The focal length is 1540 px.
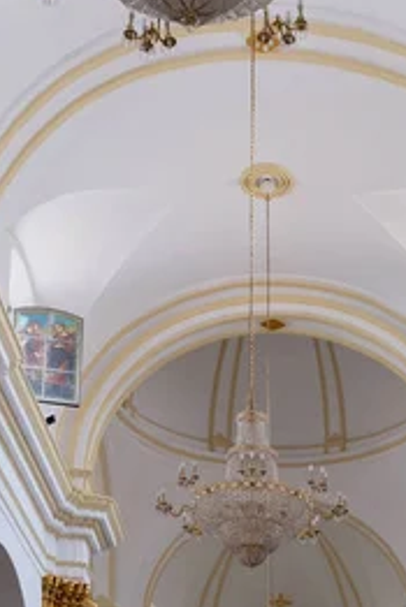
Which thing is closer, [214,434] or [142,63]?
[142,63]

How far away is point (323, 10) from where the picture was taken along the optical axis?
45.3 feet

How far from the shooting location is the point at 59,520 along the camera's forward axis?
59.7 ft

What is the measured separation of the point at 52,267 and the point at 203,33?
13.2 feet

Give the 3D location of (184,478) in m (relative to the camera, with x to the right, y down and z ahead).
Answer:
(-0.17, 1.64, 14.37)

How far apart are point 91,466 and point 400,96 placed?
662 centimetres

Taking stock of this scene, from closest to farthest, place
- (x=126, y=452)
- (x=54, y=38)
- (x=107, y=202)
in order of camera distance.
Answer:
(x=54, y=38), (x=107, y=202), (x=126, y=452)

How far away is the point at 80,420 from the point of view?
18862 mm

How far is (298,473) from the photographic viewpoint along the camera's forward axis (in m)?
26.2

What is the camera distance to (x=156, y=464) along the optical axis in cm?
2513

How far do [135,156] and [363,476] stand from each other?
11.5m

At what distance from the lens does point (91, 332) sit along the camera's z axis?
18583 millimetres

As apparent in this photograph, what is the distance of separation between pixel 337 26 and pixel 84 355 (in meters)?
6.24

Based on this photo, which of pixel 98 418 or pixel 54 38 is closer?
pixel 54 38

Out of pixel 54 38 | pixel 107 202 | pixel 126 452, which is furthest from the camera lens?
pixel 126 452

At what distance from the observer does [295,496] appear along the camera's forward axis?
49.3 ft

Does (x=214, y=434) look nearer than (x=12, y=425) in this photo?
No

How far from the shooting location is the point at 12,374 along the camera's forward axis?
14639 mm

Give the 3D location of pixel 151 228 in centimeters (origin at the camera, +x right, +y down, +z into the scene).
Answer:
(-56, -84, 1719)

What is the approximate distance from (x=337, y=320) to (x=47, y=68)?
6800 millimetres

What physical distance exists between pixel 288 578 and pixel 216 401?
15.3 feet

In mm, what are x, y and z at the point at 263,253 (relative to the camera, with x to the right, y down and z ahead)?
(734, -605, 18728)

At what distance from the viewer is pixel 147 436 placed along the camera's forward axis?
82.0ft
